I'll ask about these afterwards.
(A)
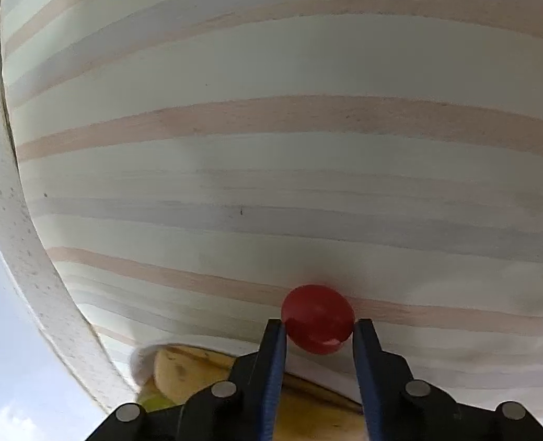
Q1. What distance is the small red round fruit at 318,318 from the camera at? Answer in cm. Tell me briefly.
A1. 11.6 centimeters from the camera.

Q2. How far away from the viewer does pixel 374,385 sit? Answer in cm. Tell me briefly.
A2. Around 7.8 centimeters.

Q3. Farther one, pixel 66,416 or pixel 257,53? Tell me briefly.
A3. It's pixel 66,416.

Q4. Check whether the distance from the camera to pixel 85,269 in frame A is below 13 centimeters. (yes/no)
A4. no

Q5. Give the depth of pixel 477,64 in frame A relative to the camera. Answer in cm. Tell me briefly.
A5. The depth is 6.8 centimeters.

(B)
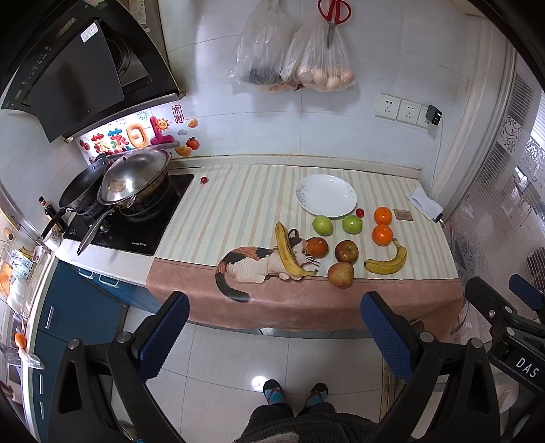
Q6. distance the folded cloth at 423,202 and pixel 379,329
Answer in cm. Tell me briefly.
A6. They're about 78.7 centimeters apart.

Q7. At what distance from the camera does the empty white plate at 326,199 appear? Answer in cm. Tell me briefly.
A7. About 69.3 centimeters.

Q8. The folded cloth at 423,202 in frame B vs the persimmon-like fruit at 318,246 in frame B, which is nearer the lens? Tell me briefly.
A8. The persimmon-like fruit, by the look of it.

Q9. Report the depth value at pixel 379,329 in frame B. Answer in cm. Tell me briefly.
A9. Roughly 8.6 centimeters from the viewpoint.

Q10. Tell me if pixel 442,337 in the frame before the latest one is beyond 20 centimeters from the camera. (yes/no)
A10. no

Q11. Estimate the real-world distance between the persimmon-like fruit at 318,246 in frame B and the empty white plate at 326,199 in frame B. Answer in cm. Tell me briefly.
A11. The distance is about 22.3 centimeters.

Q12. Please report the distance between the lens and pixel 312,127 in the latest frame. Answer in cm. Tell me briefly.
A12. Roughly 69.6 centimeters.

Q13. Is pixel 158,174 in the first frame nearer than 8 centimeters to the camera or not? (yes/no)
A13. no

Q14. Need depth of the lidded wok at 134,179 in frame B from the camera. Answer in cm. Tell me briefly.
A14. Estimated at 56.1 centimeters.

